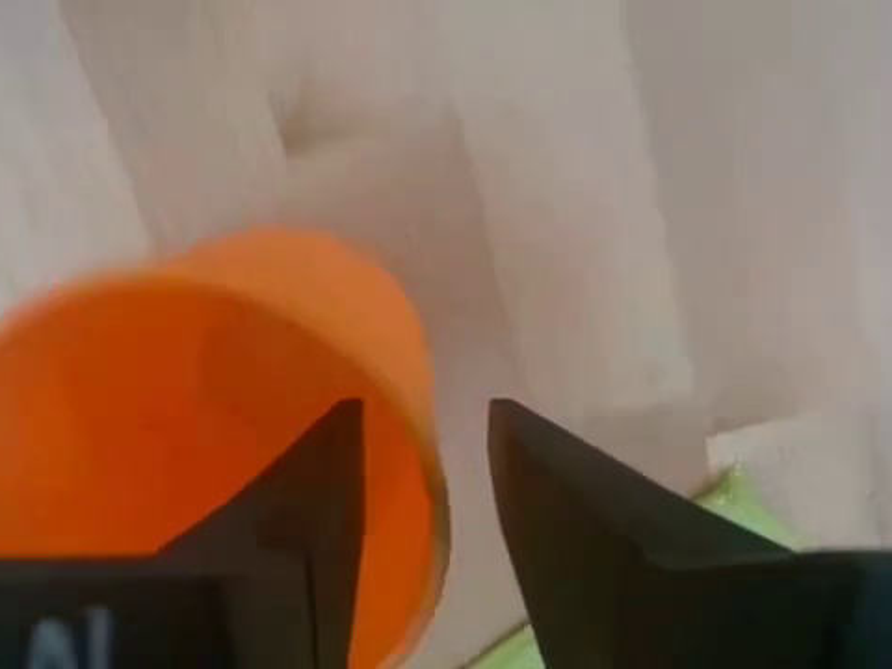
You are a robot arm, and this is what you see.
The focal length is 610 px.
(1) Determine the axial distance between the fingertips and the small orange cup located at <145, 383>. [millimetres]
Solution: 44 mm
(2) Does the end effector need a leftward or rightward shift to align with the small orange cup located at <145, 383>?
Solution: left
